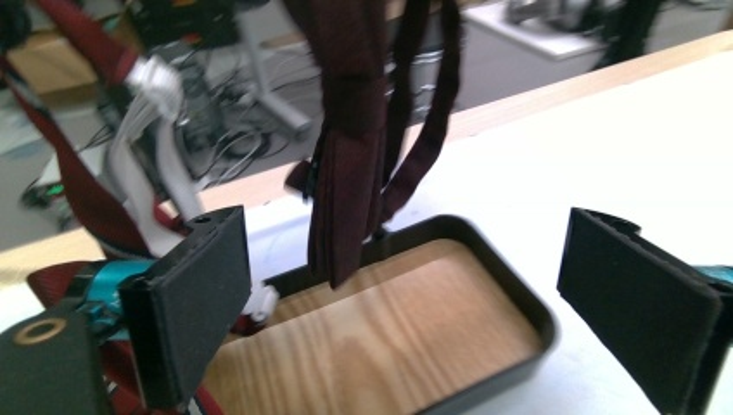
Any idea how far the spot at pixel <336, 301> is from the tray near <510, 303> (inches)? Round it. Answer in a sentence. The vector from the spot at pixel <336, 301> to the tray near <510, 303> has a length of 4 in.
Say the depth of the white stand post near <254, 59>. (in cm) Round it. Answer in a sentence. The white stand post near <254, 59> sits 159 cm from the camera.
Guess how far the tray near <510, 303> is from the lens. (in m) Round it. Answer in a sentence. In camera coordinates, the tray near <510, 303> has a depth of 0.21 m.
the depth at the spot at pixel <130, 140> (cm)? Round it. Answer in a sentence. From the viewpoint of this photo, the spot at pixel <130, 140> is 10 cm away.
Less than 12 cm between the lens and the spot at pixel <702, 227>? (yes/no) no
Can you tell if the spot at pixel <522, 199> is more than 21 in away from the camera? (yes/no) no
